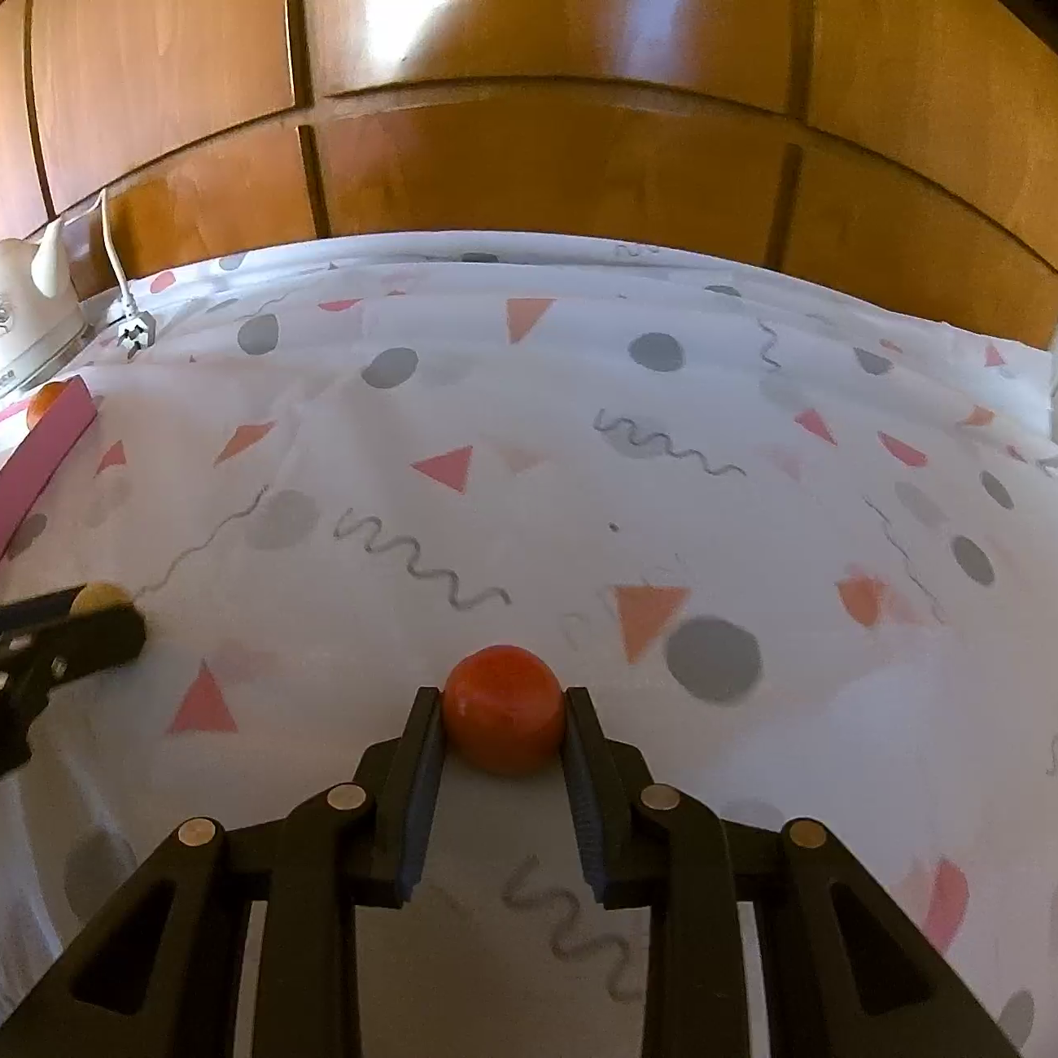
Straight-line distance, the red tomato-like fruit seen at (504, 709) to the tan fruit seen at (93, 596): 5.4 in.
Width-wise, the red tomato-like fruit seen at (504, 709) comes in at 1.1 in.
